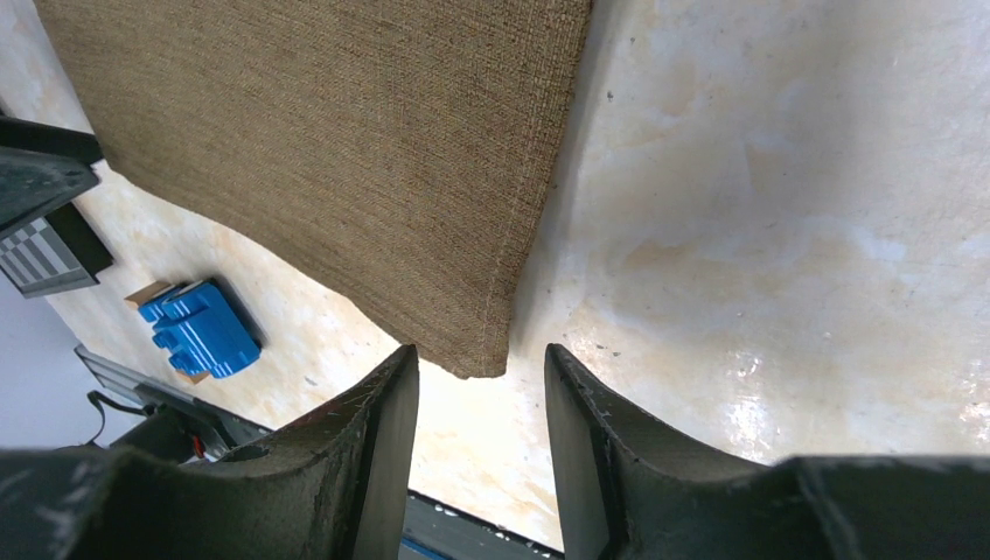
Based on this wrist cam shot, is the blue toy at [201, 333] left of where the TCP is now? Return a boolean.
true
how far do I still have to push forward to be even with the blue toy at [201, 333]
Give it in cm. Digits only.
8.5
